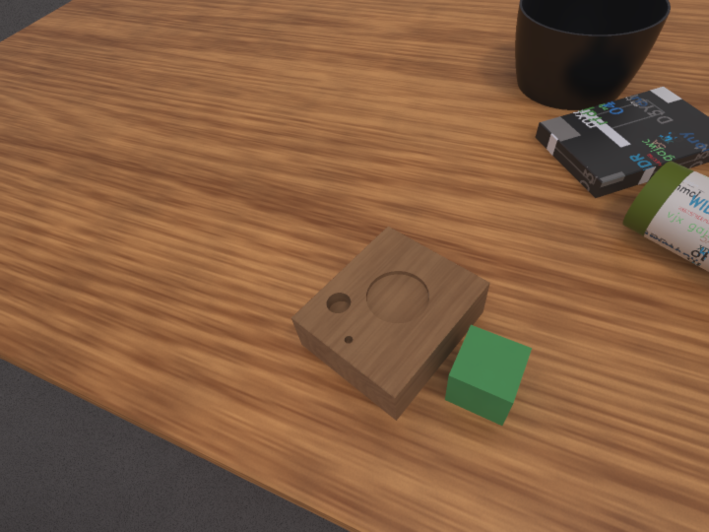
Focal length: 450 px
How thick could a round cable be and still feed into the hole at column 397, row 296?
About 0.036 m

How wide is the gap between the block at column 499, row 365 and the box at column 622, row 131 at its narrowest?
About 0.161 m

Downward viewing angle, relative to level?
About 52°

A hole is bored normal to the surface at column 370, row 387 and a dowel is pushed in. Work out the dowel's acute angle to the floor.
About 0°

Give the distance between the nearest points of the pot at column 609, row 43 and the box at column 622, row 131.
About 0.010 m

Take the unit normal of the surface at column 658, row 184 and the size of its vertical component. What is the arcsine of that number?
About 58°

